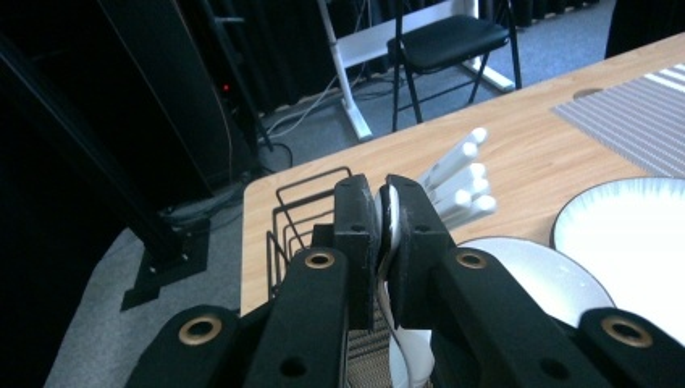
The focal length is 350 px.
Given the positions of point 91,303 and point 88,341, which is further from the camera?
point 91,303

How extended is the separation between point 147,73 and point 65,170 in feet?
1.44

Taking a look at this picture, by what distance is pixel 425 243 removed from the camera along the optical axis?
0.251 ft

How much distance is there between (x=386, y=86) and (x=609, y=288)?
1.95 m

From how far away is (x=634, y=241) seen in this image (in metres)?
0.32

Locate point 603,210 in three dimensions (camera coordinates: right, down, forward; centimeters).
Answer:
(25.3, 1.6, 33.8)

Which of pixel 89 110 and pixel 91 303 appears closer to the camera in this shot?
pixel 89 110

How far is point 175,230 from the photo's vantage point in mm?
1472

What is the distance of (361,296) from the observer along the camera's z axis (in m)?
0.08

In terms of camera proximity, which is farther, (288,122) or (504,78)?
(288,122)

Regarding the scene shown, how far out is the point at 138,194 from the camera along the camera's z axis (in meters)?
1.26

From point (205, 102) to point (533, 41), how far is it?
1.88 metres

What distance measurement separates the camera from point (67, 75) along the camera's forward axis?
1111 millimetres

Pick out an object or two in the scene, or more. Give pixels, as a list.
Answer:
- utensil [391, 220]

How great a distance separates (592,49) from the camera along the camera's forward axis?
1815 millimetres

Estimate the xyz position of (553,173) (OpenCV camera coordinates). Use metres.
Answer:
(0.256, -0.026, 0.424)

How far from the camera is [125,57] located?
1111mm

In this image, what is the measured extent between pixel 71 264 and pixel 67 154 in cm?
37.2
